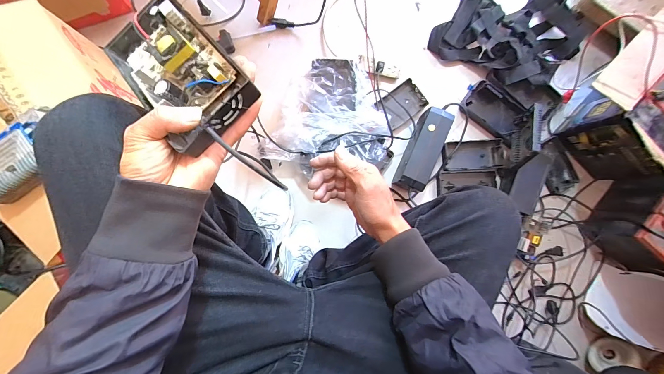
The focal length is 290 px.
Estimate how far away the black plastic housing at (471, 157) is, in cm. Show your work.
Edges: (442, 157), (507, 153)
Physical span ≈ 18.5 cm
Span in pixels = √((507 − 442)² + (157 − 153)²) = 65 px
Distance from the camera = focal length × physical span / span in pixels = 290 × 18.5 / 65 = 82.5 cm
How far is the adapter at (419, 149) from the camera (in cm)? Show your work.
Edges: (441, 108), (406, 189)
Physical span ≈ 23.4 cm
Span in pixels = √((441 − 406)² + (189 − 108)²) = 88 px
Distance from the camera = focal length × physical span / span in pixels = 290 × 23.4 / 88 = 77.1 cm
